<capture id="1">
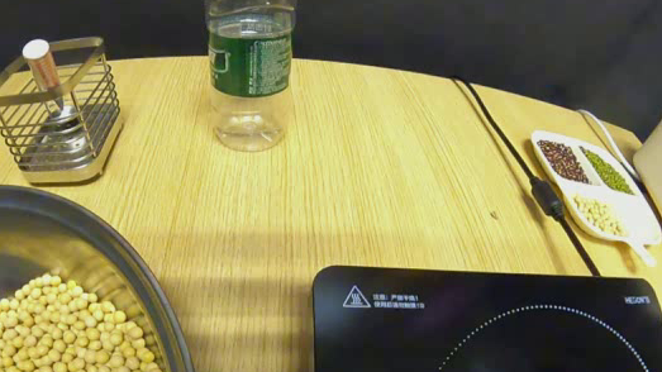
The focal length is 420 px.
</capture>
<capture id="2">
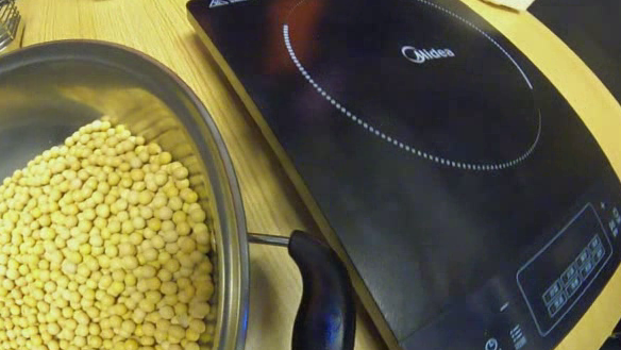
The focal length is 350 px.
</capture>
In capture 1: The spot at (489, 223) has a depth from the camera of 11.3 inches.
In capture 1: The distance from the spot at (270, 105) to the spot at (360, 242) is 4.9 inches.
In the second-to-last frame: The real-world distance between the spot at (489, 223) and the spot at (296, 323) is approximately 6.8 inches.
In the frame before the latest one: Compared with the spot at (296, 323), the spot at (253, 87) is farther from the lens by 2.6 inches.
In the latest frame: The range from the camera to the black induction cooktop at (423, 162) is 6.5 inches.
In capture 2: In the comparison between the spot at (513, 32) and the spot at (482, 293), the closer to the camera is the spot at (482, 293).
